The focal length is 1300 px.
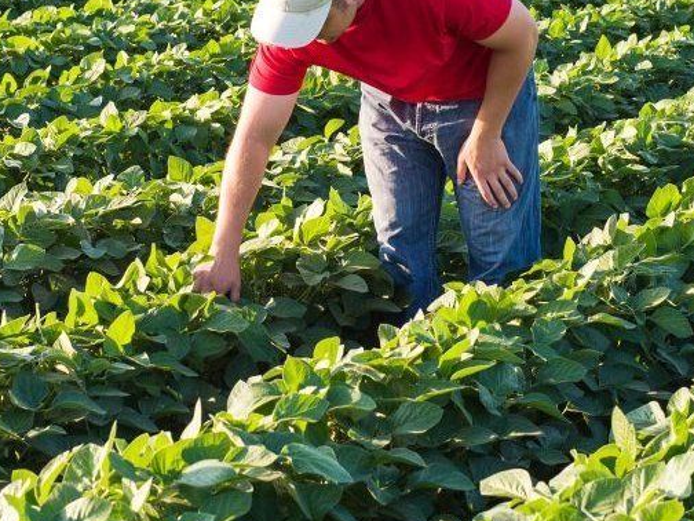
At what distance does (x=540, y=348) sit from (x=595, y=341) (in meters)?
0.41

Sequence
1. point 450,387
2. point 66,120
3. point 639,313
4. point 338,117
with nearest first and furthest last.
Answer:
point 450,387 → point 639,313 → point 66,120 → point 338,117

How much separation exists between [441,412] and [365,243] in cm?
148

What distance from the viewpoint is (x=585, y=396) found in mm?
3829

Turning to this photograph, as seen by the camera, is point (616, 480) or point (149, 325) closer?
point (616, 480)

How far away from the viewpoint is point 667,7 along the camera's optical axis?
33.3 feet

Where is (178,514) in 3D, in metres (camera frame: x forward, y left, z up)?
(2.60, 0.34, -0.51)

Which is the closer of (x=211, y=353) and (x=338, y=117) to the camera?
(x=211, y=353)

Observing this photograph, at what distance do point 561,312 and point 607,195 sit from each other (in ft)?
5.89

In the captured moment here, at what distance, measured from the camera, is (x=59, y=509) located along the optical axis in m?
2.46

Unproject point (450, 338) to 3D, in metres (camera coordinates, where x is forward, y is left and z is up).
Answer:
(3.49, -0.28, -0.21)

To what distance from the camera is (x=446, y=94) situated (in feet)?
12.9

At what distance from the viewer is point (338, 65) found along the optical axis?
375 centimetres

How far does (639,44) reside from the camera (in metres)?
8.04

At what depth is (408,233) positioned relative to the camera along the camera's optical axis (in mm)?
4278

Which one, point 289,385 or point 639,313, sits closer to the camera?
point 289,385

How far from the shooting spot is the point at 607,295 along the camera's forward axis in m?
3.99

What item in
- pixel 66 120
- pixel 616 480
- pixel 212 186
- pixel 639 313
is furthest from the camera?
pixel 66 120

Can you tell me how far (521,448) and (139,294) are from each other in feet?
3.89

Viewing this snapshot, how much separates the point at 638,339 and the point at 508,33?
1.03 metres

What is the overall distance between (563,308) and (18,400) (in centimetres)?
153

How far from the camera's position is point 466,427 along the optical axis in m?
3.35

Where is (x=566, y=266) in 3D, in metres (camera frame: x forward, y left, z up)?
(4.05, -0.68, -0.02)
